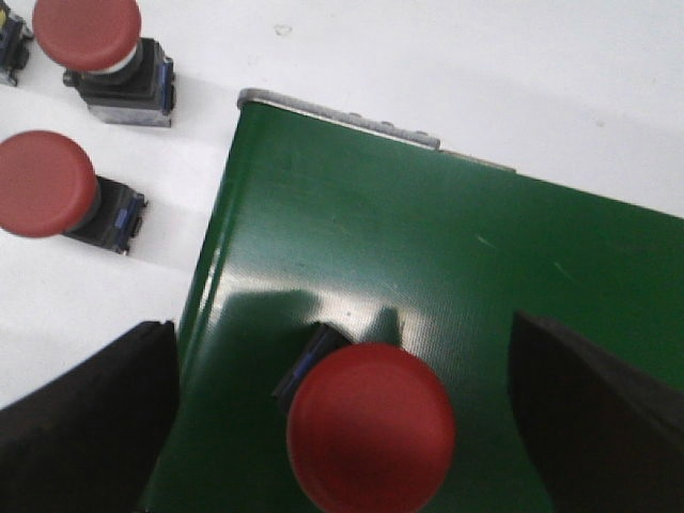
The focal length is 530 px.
Determine, in the wrist camera frame, whether the TCP must shift up or down to point straight at the red button at (x=371, y=424).
Shift down, then it points at the red button at (x=371, y=424).
depth from camera for the red button at (x=371, y=424)
No need to be exact.
It's roughly 12 cm from the lens.
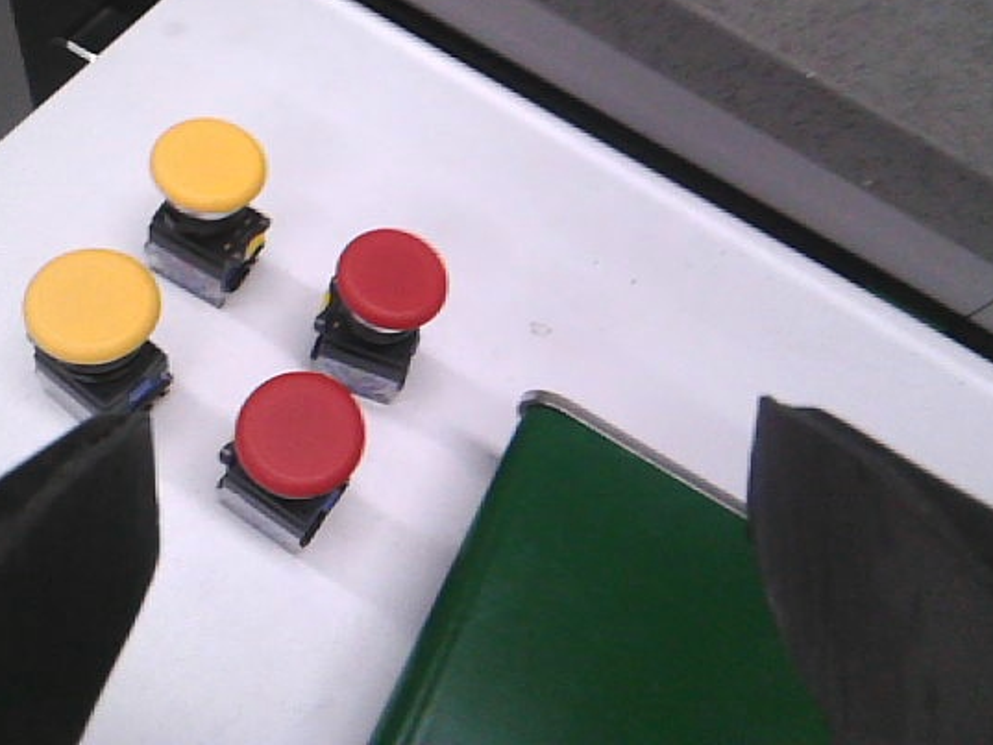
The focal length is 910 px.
depth from camera for the red button at (x=300, y=426)
No need to be exact.
It's roughly 27 cm from the lens.
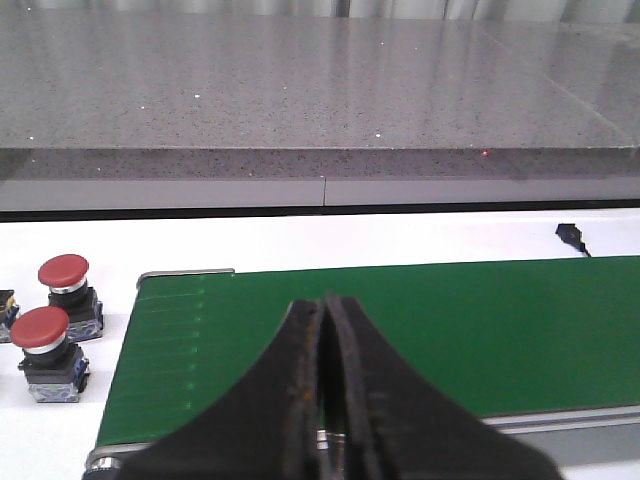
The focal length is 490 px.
depth from camera for the red button at (x=63, y=270)
No need to be exact.
It's roughly 41 cm from the lens.
